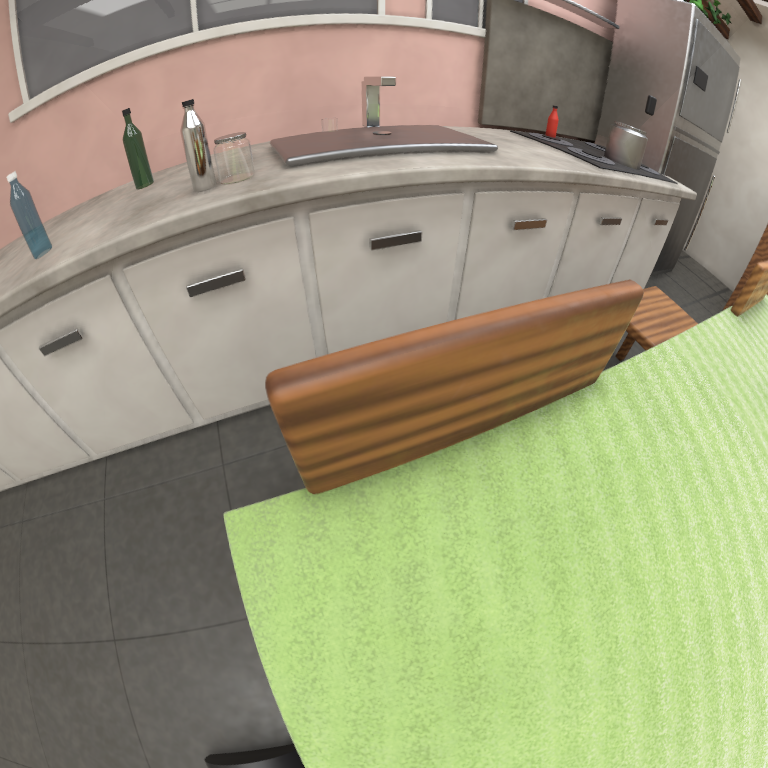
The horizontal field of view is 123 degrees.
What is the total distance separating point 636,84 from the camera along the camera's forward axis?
1293 millimetres

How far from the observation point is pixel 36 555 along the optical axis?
2.959 ft

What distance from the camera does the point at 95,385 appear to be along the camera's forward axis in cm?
99.8

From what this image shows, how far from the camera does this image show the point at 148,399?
115.5 cm

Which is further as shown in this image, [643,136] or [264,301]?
[643,136]

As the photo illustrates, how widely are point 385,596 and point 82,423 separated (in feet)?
4.696

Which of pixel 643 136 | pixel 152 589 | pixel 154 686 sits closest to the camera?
pixel 154 686

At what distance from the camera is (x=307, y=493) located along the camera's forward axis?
1.317 ft

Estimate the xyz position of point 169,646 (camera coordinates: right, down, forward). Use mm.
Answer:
(-715, 875, 806)

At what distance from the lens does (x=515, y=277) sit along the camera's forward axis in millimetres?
1466

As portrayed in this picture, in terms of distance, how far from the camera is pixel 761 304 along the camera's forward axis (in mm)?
771

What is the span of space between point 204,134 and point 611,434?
3.775 feet

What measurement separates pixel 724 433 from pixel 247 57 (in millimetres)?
2121

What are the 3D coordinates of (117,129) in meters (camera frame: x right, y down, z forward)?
(-1.251, -1.195, 1.030)

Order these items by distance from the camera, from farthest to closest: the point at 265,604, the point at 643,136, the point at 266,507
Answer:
the point at 643,136, the point at 266,507, the point at 265,604

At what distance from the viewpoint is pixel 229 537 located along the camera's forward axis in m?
0.360

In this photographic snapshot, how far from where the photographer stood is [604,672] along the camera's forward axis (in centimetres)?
24.4

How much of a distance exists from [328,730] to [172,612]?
1.039m

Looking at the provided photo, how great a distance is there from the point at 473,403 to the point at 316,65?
1.815 metres

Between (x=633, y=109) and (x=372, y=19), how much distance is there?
1.733 m

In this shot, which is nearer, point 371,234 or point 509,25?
point 371,234

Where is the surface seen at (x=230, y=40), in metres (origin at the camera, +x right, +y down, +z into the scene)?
(-0.694, -1.552, 0.962)

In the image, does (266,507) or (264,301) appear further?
(264,301)
